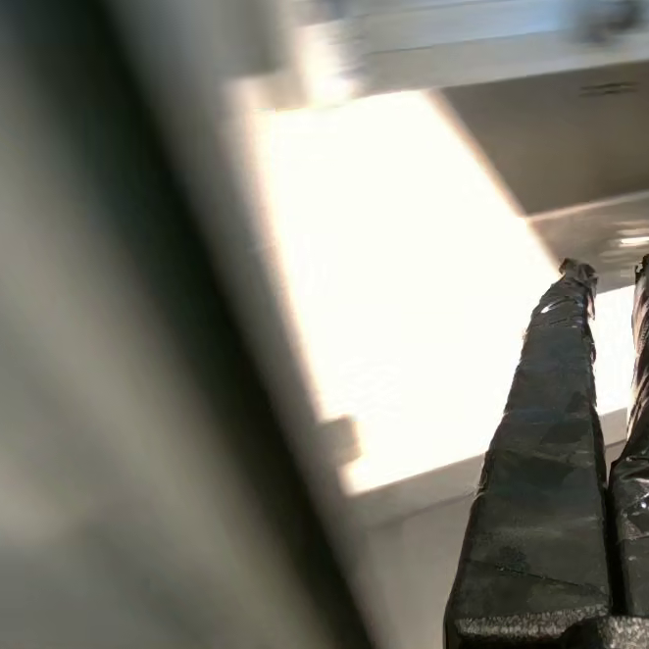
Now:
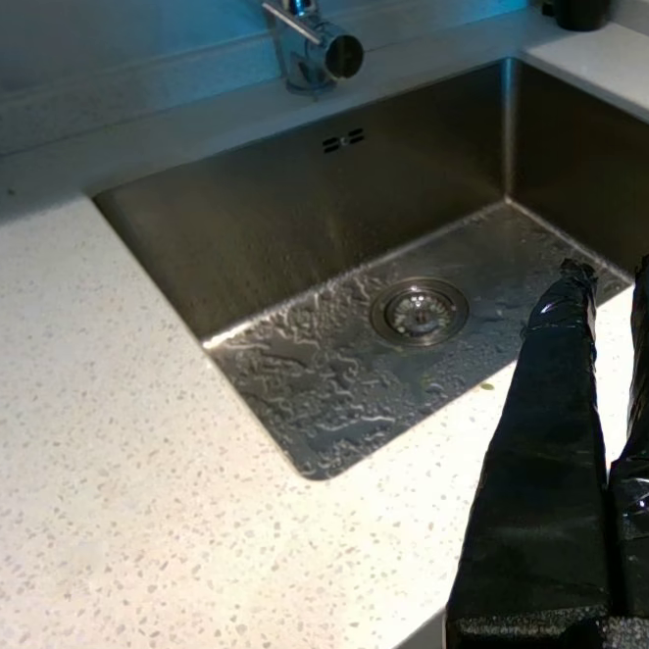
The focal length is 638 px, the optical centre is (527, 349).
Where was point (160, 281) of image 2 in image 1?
hidden
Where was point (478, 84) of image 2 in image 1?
out of view
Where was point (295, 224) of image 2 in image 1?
[545, 154]
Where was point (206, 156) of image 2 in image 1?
[498, 80]
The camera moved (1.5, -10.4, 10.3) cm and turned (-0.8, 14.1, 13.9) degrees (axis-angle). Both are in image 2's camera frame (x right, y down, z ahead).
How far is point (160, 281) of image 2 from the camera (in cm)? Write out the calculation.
Match in image 1: hidden, so can't triangulate
Estimated depth: about 62.6 cm
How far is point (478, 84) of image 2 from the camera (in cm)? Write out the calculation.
Match in image 1: out of view, so can't triangulate
Estimated depth: about 76.9 cm
